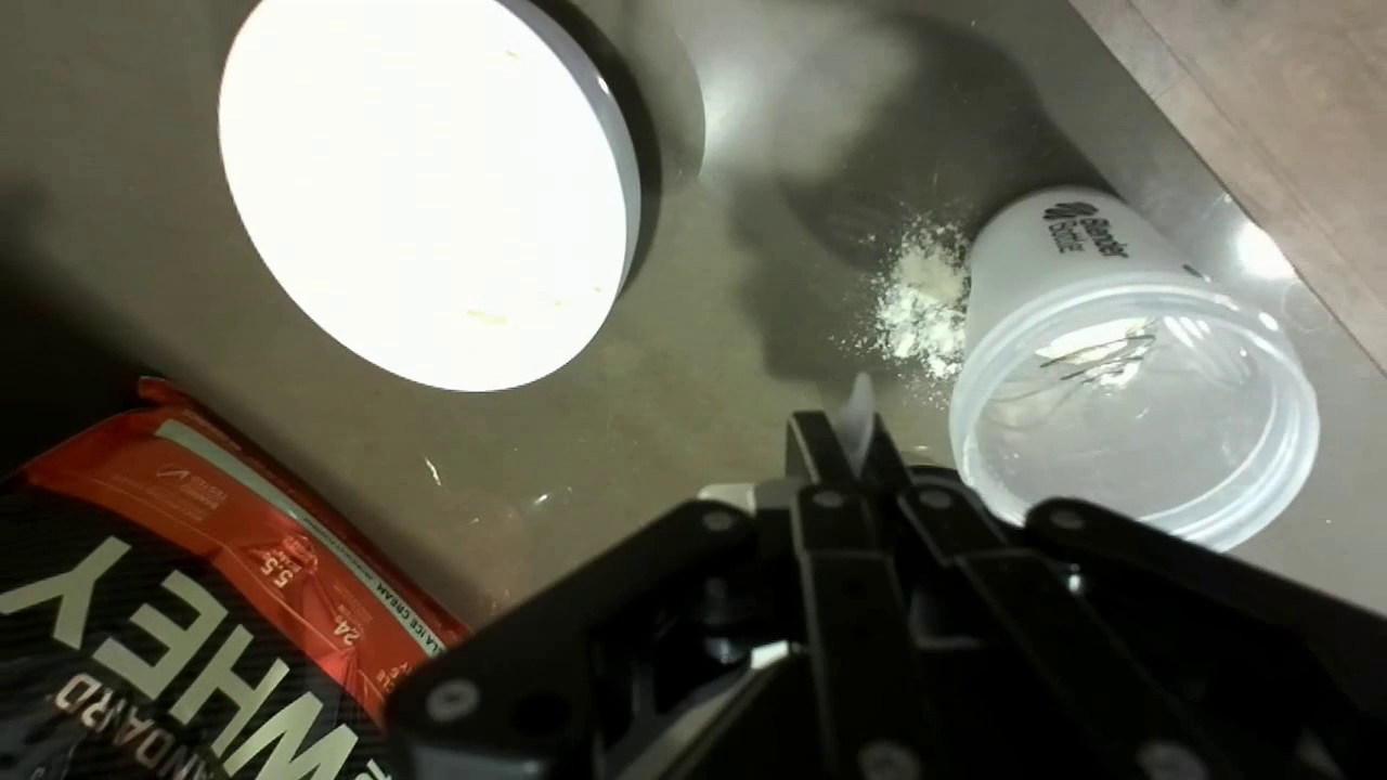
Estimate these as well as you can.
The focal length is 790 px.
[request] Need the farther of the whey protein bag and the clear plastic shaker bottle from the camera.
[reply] the whey protein bag
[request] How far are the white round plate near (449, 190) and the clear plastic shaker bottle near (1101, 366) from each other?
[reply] 0.259 metres
